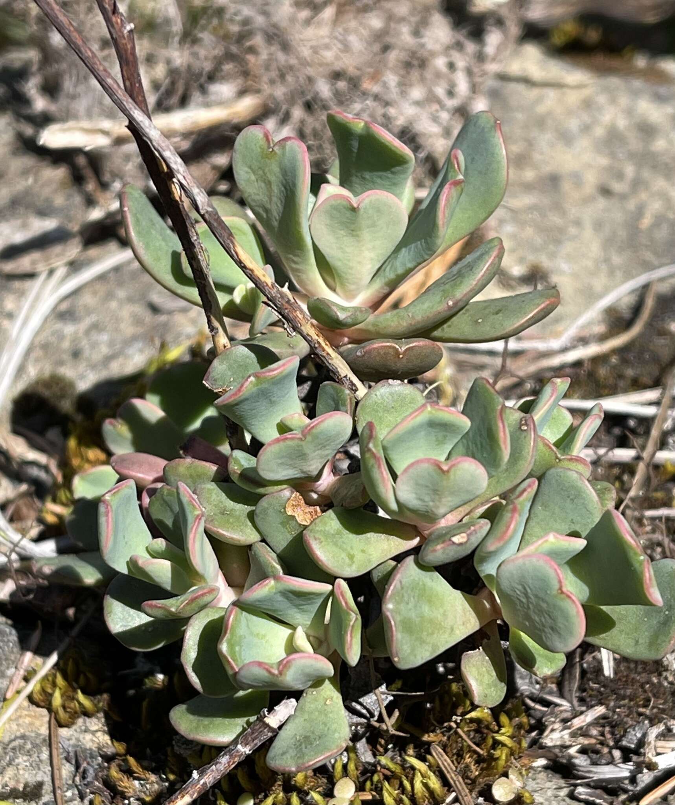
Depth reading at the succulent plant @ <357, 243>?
About 18.8cm
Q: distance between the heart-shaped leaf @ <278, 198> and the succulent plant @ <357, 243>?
About 1.4cm
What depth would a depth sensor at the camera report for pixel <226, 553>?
About 18.4cm
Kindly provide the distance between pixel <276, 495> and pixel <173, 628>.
About 2.7cm
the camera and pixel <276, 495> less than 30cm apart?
Yes
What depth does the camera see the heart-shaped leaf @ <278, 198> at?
About 18.6cm
